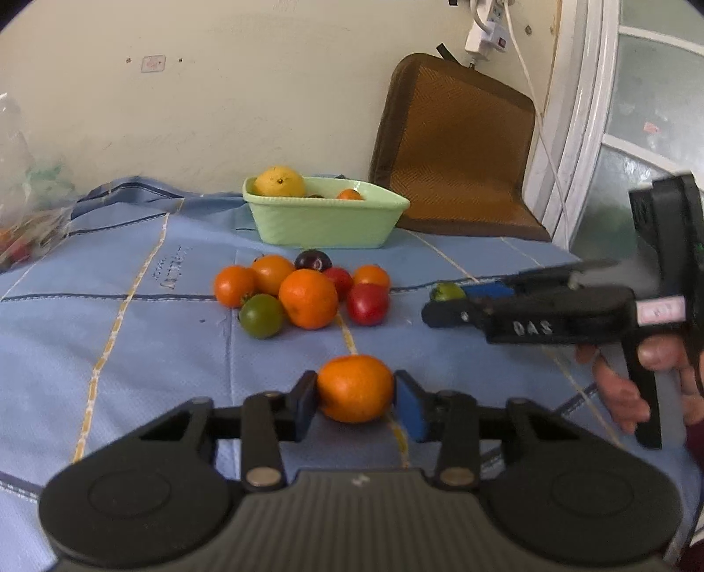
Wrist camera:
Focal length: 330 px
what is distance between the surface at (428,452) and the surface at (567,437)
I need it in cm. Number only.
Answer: 9
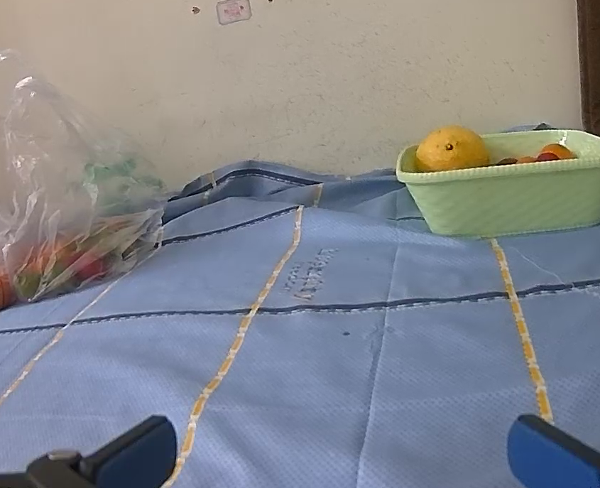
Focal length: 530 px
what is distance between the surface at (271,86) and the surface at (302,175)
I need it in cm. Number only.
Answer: 10
